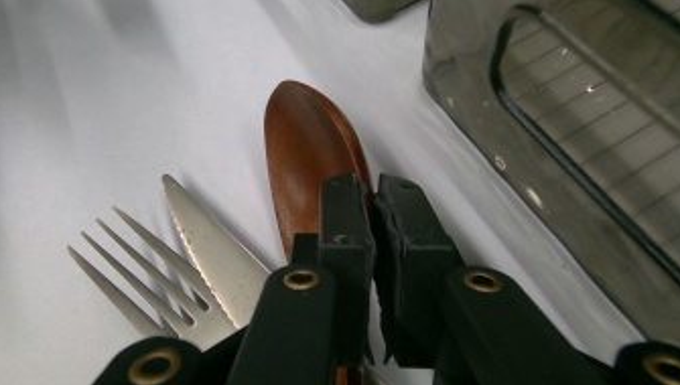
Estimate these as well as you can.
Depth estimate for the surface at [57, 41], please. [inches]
7.7
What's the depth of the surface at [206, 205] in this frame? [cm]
15.0
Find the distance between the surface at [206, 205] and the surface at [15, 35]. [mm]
143
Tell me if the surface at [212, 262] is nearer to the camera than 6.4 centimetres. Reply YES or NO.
NO
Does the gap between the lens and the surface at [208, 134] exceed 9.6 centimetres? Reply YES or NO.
YES
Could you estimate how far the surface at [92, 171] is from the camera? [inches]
6.4
